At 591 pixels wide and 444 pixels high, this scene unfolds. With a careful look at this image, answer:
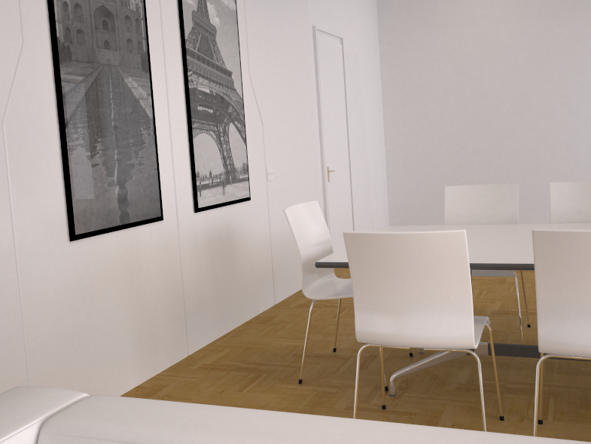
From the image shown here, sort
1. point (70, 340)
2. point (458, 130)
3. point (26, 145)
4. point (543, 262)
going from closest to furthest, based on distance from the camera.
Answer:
point (543, 262)
point (26, 145)
point (70, 340)
point (458, 130)

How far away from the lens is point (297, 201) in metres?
5.86

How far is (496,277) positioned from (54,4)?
422 cm

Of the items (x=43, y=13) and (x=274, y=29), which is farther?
(x=274, y=29)

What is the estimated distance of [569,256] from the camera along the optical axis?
2298 mm

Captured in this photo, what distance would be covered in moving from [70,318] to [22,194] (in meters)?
0.66

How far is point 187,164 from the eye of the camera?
4.25 m

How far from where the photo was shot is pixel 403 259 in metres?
2.53

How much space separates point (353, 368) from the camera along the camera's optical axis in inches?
149

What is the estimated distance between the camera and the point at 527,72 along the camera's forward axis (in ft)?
27.0

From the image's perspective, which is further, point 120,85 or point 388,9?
point 388,9

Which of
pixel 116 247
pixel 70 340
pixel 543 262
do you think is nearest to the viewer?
pixel 543 262

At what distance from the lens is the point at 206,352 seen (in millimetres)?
4276

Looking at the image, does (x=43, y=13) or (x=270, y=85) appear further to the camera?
(x=270, y=85)

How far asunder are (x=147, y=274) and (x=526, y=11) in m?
6.36

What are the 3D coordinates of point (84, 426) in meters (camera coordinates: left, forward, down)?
(0.34, 1.09, 0.33)

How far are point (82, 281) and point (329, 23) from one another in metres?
4.73

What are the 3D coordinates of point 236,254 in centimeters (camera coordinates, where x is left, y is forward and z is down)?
(43, 482, 23)

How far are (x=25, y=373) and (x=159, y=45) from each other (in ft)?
6.59

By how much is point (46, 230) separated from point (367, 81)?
595 centimetres

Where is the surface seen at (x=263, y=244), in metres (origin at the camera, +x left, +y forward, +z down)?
(0.25, 5.22, 0.17)

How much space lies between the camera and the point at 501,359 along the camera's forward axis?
12.4 ft

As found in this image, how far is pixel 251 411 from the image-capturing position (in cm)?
109
